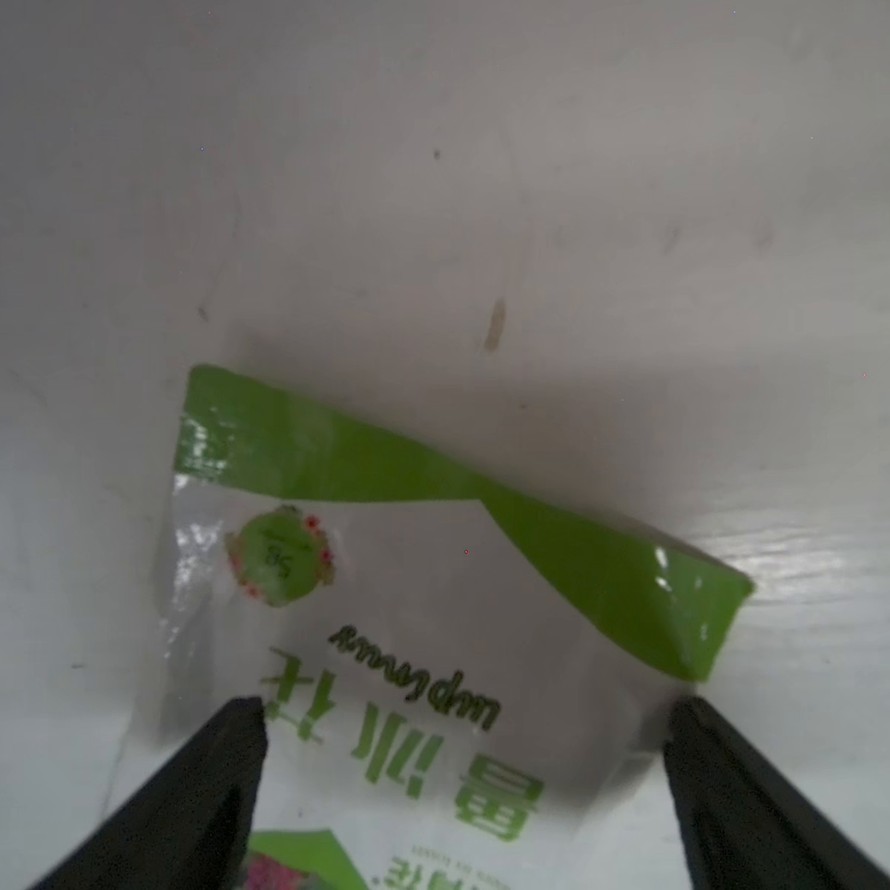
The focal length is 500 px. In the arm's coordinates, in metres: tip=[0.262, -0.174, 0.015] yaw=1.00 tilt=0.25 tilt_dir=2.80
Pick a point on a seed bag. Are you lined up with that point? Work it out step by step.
Seed bag: at (467, 644)
Going straight down, the gripper lands at: (466, 716)
Offset right in the picture ≈ 0.000 m
Offset up in the picture ≈ 0.014 m
Picture right, in the arm's axes = (cos(yaw), sin(yaw)) = (cos(1.00), sin(1.00)) = (0.540, 0.841)
Picture up, in the arm's axes = (-sin(yaw), cos(yaw)) = (-0.841, 0.540)
Move = offset right × picture right + offset up × picture up = 0.000 × (0.540, 0.841) + 0.014 × (-0.841, 0.540) = (-0.012, 0.008) m
New position = tip + move = (0.262, -0.174) + (-0.012, 0.008) = (0.250, -0.166) m
Distance to move = √((-0.012)² + 0.008²) = 0.014 m
Lined up (within 0.02 m)? 0.014 < 0.02, so yes
